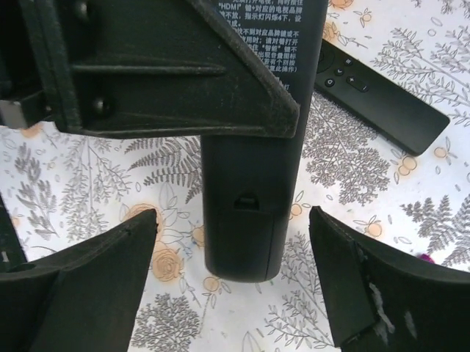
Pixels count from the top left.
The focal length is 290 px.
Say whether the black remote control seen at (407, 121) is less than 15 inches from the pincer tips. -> yes
